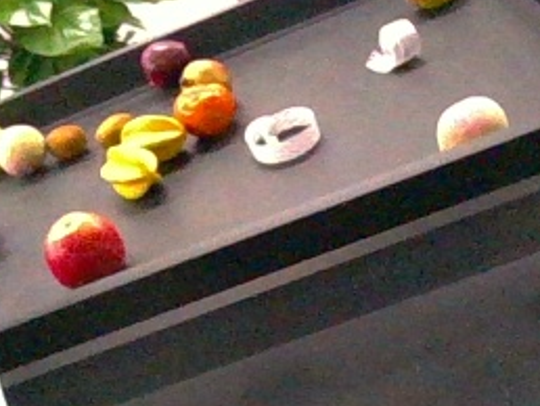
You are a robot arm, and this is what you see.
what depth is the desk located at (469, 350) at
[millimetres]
Depth: 712mm.
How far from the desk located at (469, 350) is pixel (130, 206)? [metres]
They're about 0.582m apart.
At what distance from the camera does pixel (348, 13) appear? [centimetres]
143.3cm.
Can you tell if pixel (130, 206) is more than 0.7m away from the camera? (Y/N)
Y
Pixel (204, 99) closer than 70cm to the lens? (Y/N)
N
